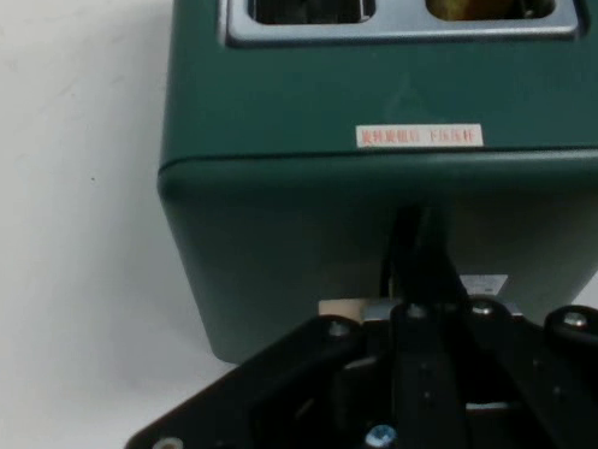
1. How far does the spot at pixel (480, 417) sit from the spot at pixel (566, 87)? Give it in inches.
Roughly 3.8 in.
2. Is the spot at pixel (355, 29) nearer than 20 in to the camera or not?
Yes.
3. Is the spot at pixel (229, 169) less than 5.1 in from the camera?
No.
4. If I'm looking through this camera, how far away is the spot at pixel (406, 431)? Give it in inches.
Roughly 4.1 in.
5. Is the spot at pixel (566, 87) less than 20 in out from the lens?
Yes.
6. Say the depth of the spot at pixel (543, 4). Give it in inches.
Roughly 7.9 in.
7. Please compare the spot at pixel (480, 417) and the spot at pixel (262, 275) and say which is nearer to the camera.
The spot at pixel (480, 417).
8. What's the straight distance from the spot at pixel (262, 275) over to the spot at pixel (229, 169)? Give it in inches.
Roughly 2.0 in.
